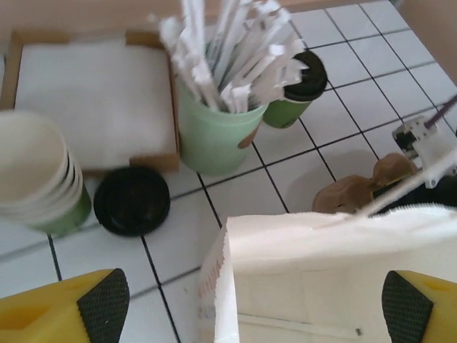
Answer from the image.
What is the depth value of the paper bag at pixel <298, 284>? approx. 16.5 in
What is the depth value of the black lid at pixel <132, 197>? approx. 15.6 in
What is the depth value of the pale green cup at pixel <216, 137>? approx. 14.3 in
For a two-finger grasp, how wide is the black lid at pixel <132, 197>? approx. 3.5 in
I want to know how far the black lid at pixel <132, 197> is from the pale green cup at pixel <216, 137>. approx. 5.4 in
